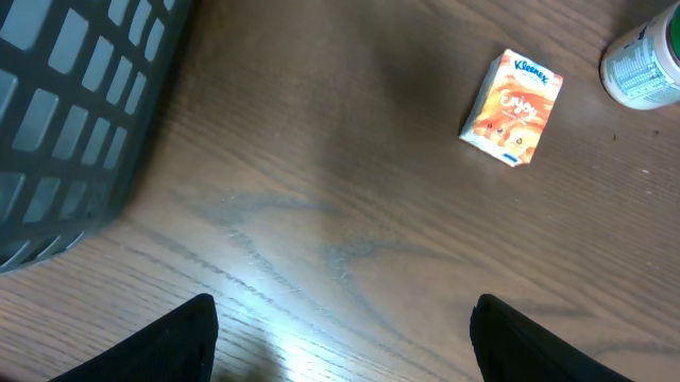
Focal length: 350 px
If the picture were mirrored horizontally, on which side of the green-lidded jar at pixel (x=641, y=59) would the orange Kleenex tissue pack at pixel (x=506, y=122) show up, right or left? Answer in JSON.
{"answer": "right"}

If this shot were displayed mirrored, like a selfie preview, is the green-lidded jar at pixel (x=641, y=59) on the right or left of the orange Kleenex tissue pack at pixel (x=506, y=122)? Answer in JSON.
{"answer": "left"}

